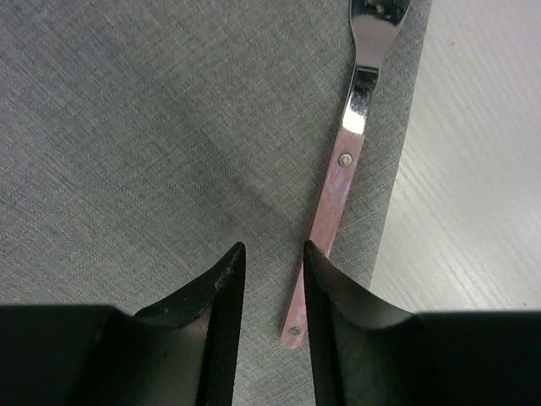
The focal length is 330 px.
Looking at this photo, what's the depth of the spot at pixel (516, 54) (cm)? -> 14.5
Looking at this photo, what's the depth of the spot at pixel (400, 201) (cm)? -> 16.3
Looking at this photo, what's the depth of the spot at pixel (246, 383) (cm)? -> 18.8
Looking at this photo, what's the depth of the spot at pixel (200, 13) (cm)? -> 12.5
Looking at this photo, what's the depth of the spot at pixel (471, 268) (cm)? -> 18.1
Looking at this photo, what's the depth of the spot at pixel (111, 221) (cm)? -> 14.8
